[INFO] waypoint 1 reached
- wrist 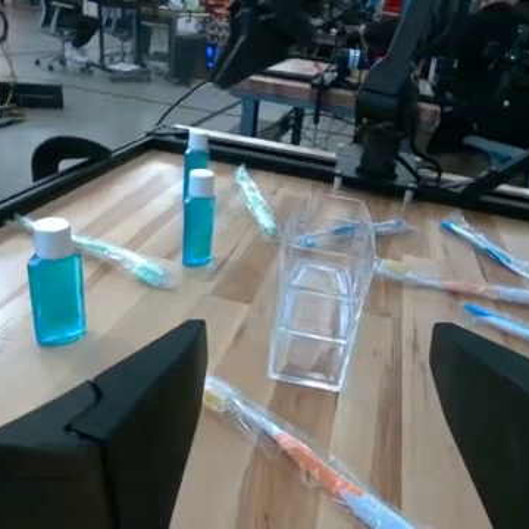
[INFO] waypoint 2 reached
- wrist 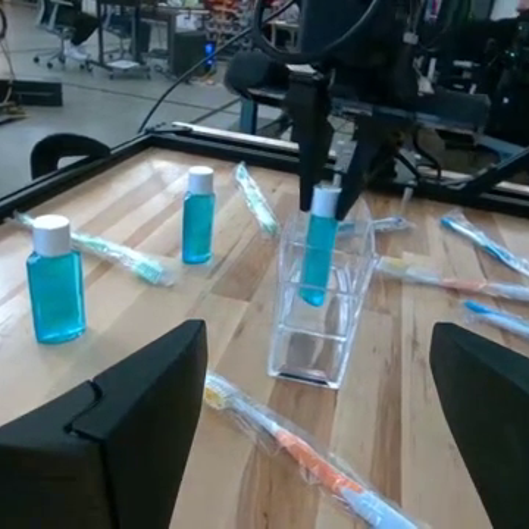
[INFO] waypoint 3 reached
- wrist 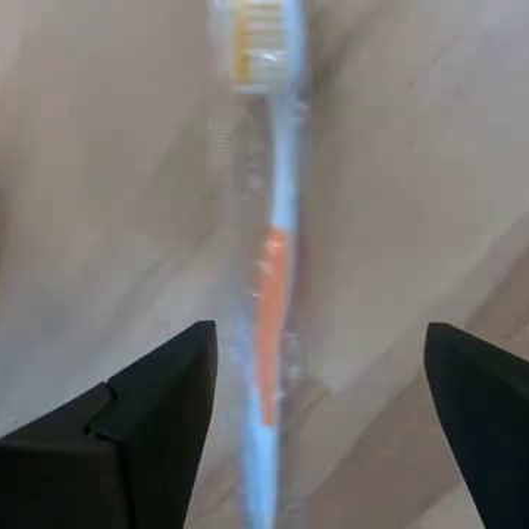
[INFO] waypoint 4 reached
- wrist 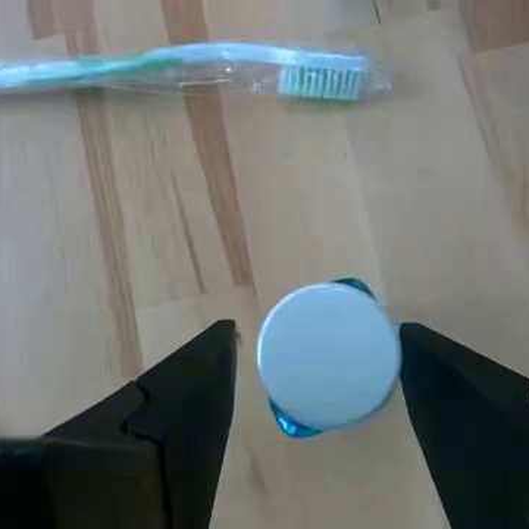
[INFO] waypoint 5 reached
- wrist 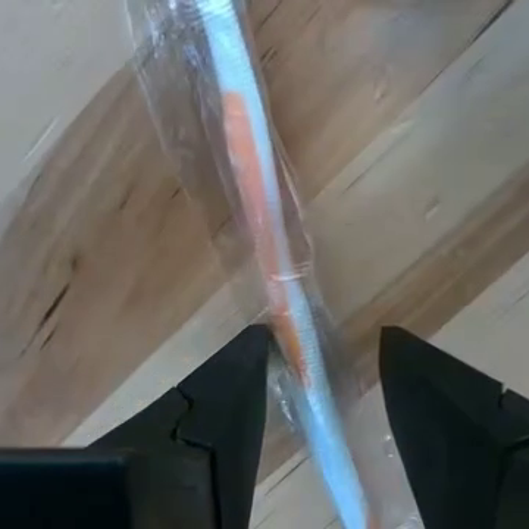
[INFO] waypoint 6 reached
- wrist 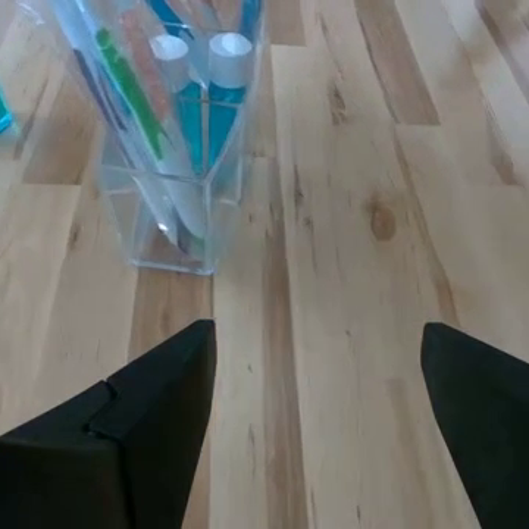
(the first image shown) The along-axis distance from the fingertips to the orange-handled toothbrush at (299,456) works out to 12.4 centimeters.
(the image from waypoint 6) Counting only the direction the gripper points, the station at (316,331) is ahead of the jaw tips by 14.3 centimeters.
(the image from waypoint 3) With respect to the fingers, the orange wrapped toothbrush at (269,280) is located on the left.
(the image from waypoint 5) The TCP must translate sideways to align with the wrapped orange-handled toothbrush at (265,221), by 1.3 centimeters left.
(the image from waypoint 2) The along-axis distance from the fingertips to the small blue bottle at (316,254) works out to 23.3 centimeters.
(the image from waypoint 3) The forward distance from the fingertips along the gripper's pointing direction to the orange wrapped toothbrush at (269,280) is 3.7 centimeters.
